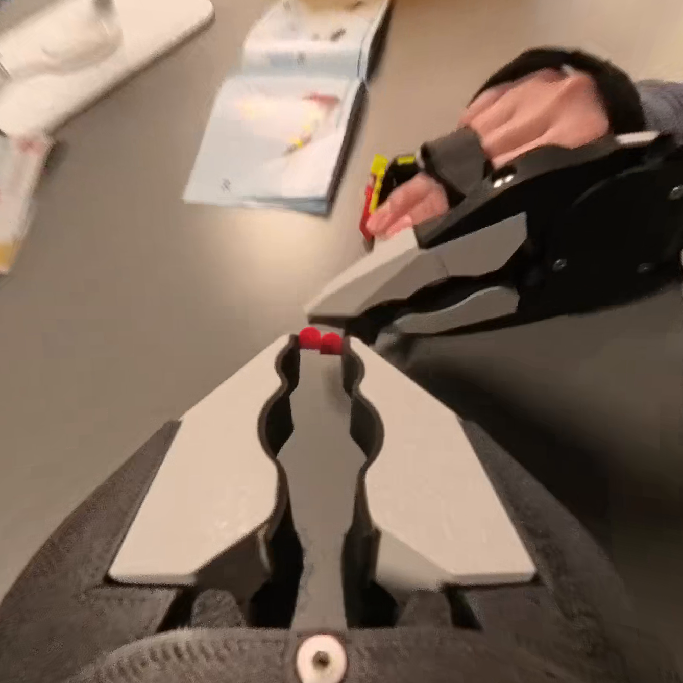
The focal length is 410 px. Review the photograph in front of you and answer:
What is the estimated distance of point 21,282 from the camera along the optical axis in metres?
0.27

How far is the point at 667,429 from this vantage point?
192mm

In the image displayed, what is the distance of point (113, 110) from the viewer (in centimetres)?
35.5

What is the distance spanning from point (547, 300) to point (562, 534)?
154 mm

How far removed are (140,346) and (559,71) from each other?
0.803ft

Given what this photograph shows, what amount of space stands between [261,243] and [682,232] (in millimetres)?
210

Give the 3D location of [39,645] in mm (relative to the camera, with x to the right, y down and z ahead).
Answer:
(-40, 41, 49)

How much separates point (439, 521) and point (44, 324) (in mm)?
271

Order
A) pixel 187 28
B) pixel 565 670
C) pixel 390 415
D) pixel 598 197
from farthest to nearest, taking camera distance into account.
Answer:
pixel 187 28 > pixel 598 197 > pixel 390 415 > pixel 565 670

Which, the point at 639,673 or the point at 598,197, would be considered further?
the point at 598,197

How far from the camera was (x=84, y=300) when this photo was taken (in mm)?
255

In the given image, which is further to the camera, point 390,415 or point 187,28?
point 187,28

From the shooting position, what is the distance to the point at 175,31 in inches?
15.77

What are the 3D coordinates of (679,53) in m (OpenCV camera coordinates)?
(0.239, -0.201, 0.325)

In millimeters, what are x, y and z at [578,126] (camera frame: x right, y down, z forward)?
(93, -83, 176)

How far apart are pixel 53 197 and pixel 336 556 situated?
1.047ft

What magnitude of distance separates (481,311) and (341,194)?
0.13 m

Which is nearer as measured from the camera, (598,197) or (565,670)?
(565,670)

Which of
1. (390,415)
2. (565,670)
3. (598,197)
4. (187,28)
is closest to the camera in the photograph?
(565,670)

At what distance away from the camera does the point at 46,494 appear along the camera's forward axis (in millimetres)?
194

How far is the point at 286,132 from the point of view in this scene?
1.002 feet

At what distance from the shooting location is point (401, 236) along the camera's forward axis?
0.18m

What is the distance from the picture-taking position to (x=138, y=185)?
307mm
